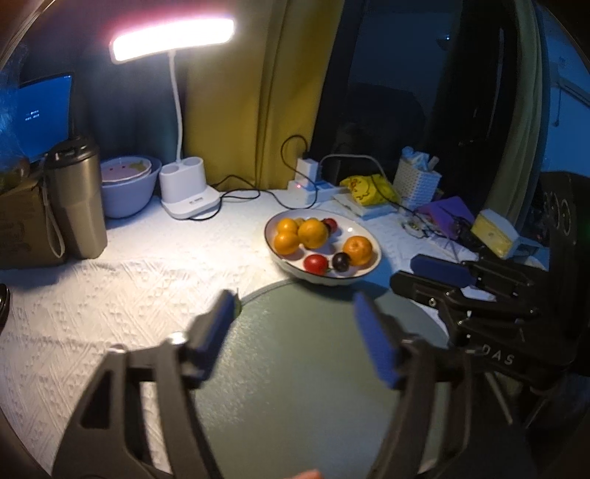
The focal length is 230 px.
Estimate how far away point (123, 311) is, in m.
0.193
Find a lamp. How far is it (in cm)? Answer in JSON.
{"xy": [187, 195], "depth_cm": 38.6}
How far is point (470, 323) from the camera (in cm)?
8.2
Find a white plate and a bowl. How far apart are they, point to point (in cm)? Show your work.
White plate: at (290, 266), depth ≈ 27.0 cm
Bowl: at (124, 200), depth ≈ 28.7 cm
Difference in the image plane ≈ 28.7 cm
Depth difference = 28.7 − 27.0 = 1.7 cm
Total distance = √(difference in the image plane² + depth difference²) = √(28.7² + 1.7²) = 28.8 cm
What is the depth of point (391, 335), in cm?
7.6
